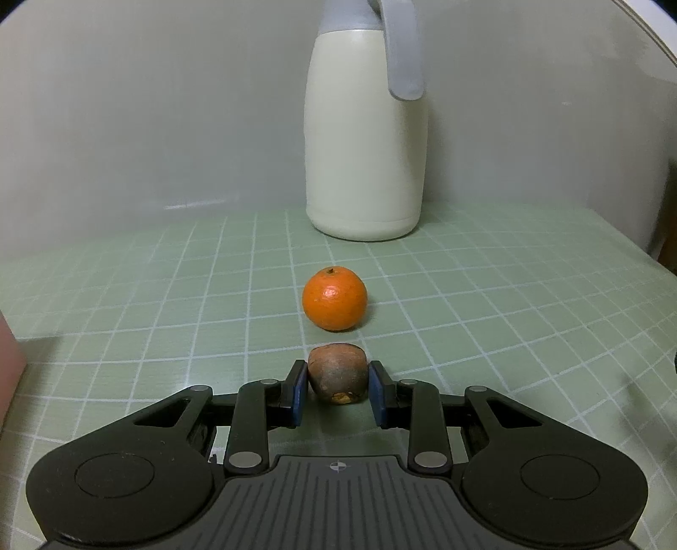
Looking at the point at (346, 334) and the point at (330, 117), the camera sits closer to the point at (346, 334).
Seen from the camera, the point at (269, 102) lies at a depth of 33.3 cm.
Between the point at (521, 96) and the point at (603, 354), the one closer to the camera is the point at (603, 354).
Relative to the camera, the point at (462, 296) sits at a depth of 23.7 cm.
